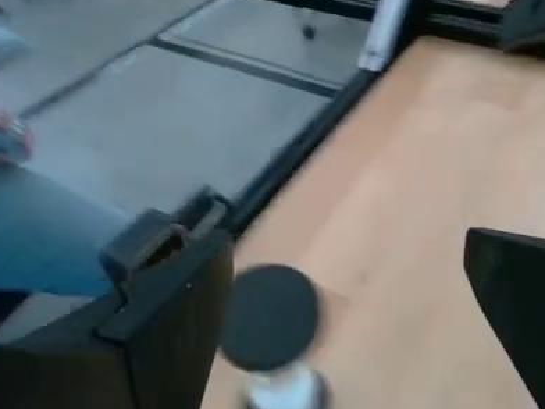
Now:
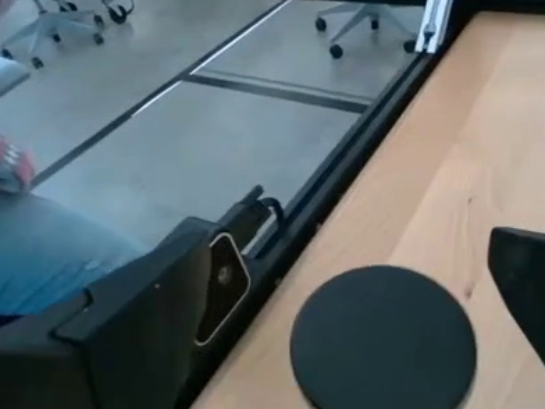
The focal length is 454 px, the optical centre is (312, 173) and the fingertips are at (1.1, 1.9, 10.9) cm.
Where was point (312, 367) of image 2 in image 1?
[238, 341]
